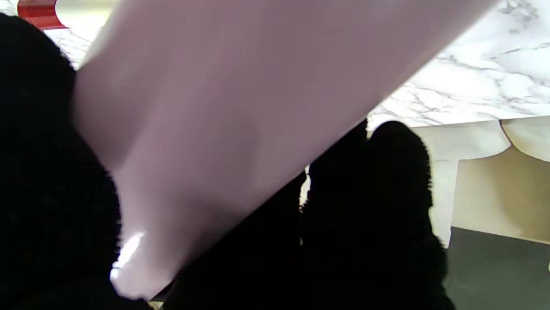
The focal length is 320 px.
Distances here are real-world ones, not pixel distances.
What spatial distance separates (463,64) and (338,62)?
0.261m

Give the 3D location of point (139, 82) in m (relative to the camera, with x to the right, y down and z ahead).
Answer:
(-0.034, -0.018, 0.077)

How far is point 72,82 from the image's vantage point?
78mm

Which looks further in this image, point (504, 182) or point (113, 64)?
point (504, 182)

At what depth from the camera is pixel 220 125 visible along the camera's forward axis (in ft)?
0.271

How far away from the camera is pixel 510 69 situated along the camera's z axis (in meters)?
0.279

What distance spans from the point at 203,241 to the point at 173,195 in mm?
19

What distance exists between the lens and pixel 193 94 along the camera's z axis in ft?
0.257

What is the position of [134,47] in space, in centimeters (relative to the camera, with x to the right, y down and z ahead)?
(-3.4, -2.6, 7.5)

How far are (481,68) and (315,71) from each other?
27.2cm

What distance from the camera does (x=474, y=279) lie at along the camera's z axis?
48.7 cm

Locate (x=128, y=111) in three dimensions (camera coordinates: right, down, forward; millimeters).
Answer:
(-38, -11, 79)

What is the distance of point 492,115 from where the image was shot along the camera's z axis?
14.80 inches

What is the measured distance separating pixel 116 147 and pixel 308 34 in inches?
2.23

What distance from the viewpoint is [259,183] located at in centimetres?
9.4

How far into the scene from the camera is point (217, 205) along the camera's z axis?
9.4cm

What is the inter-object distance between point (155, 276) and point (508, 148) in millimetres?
565

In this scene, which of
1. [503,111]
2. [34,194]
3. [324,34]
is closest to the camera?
[34,194]

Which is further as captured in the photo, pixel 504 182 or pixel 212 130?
pixel 504 182

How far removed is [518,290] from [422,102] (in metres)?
0.303

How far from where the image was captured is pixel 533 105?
13.01 inches

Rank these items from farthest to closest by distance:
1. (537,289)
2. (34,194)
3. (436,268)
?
(537,289), (436,268), (34,194)

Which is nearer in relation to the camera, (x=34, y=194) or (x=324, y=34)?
(x=34, y=194)
